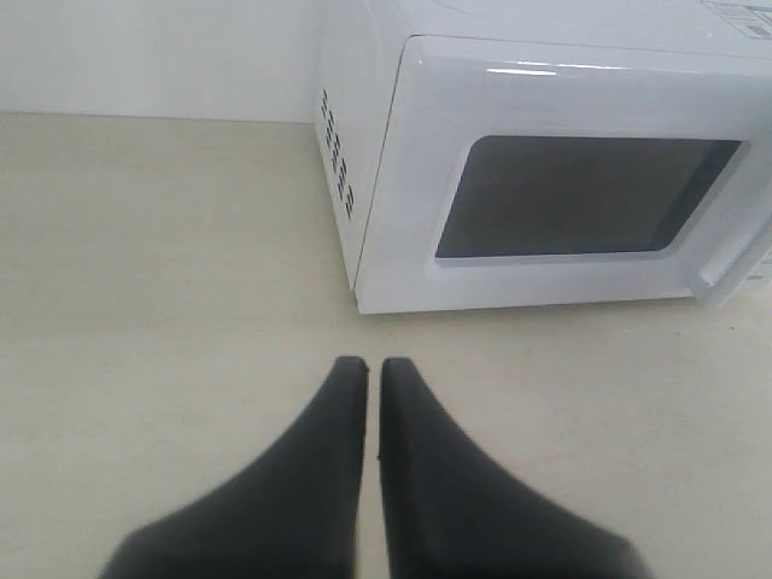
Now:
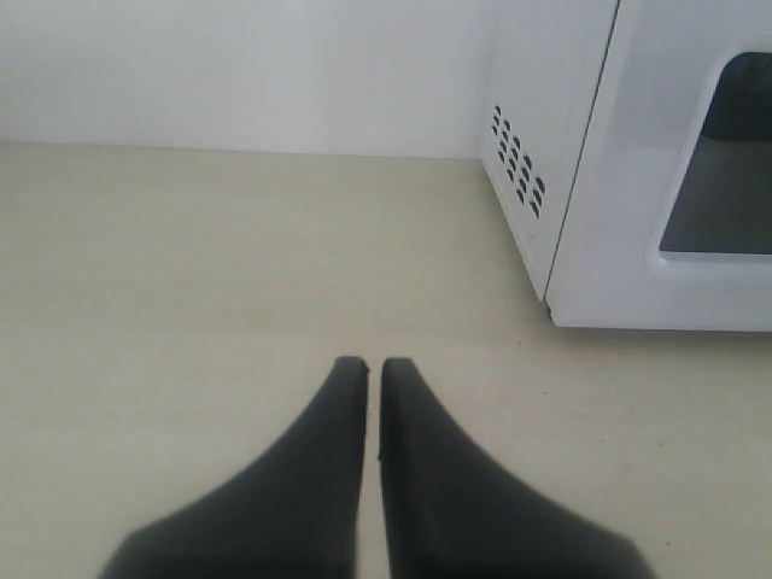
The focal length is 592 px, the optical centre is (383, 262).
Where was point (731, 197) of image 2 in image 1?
[485, 223]
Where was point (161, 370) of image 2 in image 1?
[13, 380]
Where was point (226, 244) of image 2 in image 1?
[63, 234]
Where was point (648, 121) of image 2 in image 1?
[418, 178]
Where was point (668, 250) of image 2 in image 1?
[441, 257]
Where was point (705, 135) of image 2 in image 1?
[463, 183]
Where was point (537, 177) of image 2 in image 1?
[349, 185]
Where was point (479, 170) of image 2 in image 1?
[311, 137]
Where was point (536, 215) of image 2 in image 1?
[348, 216]
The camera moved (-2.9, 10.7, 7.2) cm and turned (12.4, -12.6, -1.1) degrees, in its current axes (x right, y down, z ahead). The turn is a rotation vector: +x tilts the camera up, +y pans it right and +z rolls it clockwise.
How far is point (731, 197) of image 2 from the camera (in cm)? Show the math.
Same point in image 1: (485, 223)
Lens distortion: small
Corrected for the turn = (485, 223) rotated by (-12.4, 12.6, 1.1) degrees = (629, 358)
Disparity in y = 358 - 197 = 161 px
Pixels from centre = 358 - 262 = 96 px
Depth = (focal length × move down - pixels from centre × move ahead) / disparity = (592 × 10.7 - 96 × 7.2) / 161 = (6334.4 - 691.2) / 161 = 5643.2 / 161 = 35.1 cm
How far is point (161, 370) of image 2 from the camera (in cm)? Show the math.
Same point in image 1: (13, 380)
Lens distortion: small
Corrected for the turn = (13, 380) rotated by (-12.4, 12.6, 1.1) degrees = (155, 495)
Disparity in y = 495 - 370 = 125 px
Pixels from centre = 495 - 262 = 233 px
Depth = (focal length × move down - pixels from centre × move ahead) / disparity = (592 × 10.7 - 233 × 7.2) / 125 = (6334.4 - 1677.6) / 125 = 4656.8 / 125 = 37.3 cm
